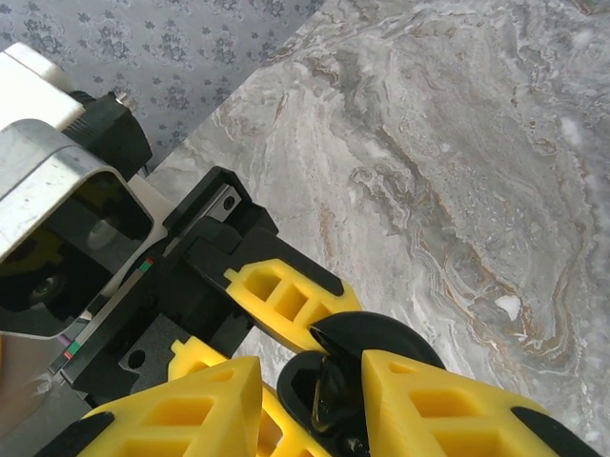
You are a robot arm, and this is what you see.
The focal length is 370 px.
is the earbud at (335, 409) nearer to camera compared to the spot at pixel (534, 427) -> Nope
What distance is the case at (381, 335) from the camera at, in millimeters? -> 98 mm or so.
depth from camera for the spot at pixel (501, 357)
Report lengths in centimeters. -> The depth is 31.3 cm.
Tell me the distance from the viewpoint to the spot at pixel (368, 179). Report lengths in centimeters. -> Somewhere near 44.1 cm.
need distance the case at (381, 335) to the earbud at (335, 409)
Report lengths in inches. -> That's roughly 0.9 in.
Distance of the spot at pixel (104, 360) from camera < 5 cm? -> Nope
